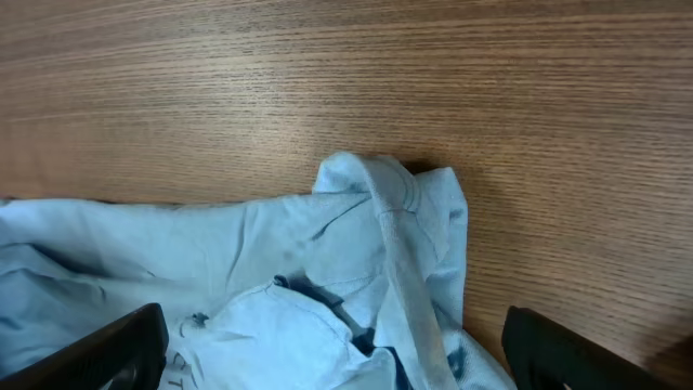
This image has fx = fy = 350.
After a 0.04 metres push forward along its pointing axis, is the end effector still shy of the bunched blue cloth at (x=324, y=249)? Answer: Yep
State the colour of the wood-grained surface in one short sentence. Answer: The wood-grained surface is brown.
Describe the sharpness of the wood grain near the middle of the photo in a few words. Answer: Fairly sharp and clear.
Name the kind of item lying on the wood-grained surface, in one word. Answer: Cloth
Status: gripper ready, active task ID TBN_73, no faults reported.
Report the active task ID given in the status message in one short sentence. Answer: The active task ID is TBN_73.
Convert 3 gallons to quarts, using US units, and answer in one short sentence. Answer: Three US gallons is 12 quarts.
